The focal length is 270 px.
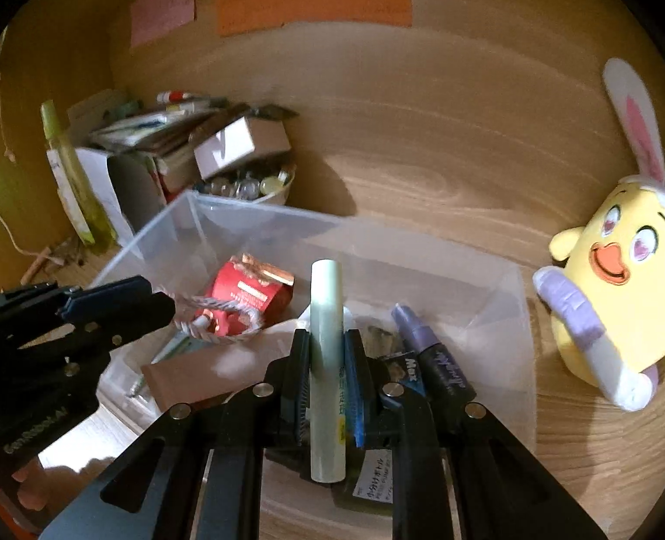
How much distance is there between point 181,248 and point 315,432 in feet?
0.587

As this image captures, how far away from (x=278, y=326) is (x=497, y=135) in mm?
240

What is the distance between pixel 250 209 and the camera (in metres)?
0.182

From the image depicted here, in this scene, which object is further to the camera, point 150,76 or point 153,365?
point 150,76

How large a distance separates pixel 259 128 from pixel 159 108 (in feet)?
0.675

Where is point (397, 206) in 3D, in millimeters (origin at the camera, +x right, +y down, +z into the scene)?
(69, -67, 275)

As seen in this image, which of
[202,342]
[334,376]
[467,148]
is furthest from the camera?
[467,148]

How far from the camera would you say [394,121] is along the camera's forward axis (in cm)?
21.6

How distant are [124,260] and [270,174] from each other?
0.516 feet

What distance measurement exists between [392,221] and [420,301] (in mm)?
122

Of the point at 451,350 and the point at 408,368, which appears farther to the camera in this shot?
the point at 451,350

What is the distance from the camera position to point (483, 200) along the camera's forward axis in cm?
23.1

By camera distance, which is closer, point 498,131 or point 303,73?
point 498,131

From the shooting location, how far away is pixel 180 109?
8.30 inches

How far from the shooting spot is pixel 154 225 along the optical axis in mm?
164

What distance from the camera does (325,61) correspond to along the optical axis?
194mm

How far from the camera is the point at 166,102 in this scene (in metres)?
0.252

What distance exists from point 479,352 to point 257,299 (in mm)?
162

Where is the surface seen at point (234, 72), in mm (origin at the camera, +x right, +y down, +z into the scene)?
(-106, -218, 222)

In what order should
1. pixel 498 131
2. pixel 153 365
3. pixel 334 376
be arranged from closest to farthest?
pixel 334 376 → pixel 153 365 → pixel 498 131

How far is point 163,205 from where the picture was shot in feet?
0.789

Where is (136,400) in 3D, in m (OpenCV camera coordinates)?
(-0.140, 0.094, 0.138)

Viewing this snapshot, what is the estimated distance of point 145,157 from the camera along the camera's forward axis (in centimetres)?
19.7
